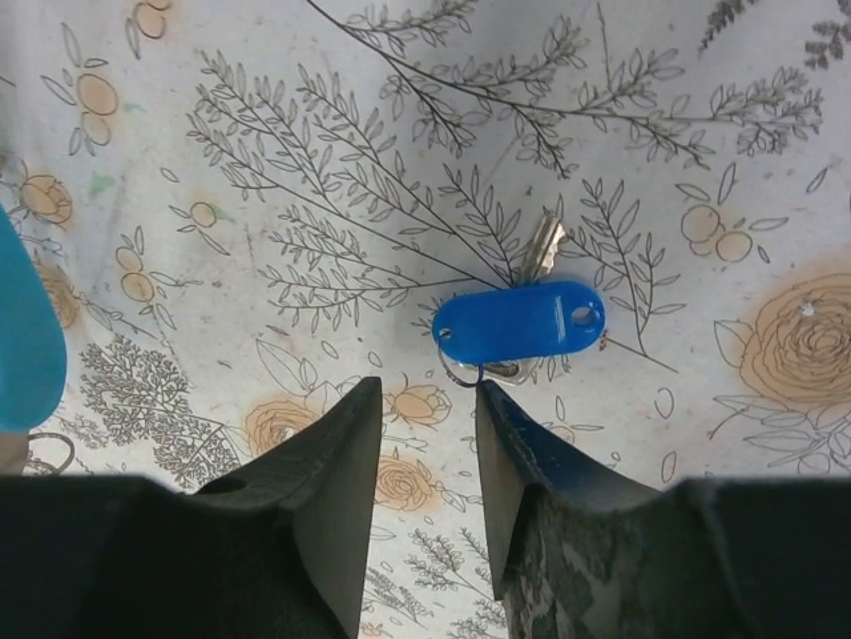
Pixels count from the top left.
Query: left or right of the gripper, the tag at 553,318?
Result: right
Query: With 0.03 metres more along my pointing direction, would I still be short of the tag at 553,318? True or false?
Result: false
